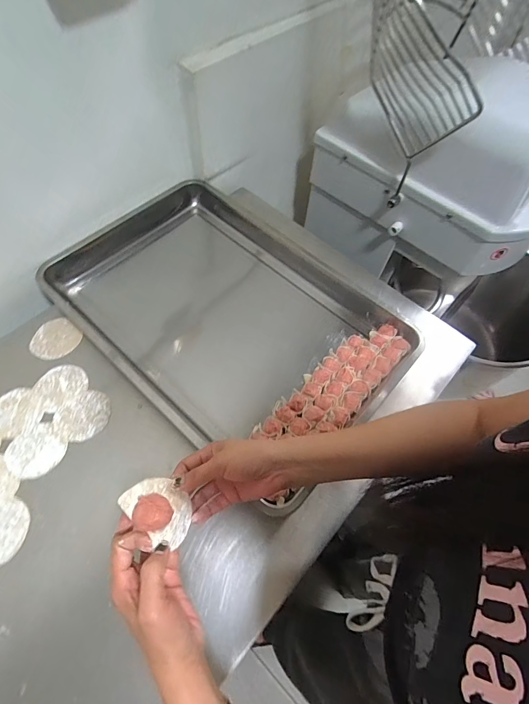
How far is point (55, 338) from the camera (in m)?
0.609
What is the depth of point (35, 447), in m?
0.515
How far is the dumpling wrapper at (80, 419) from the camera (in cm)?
54.9
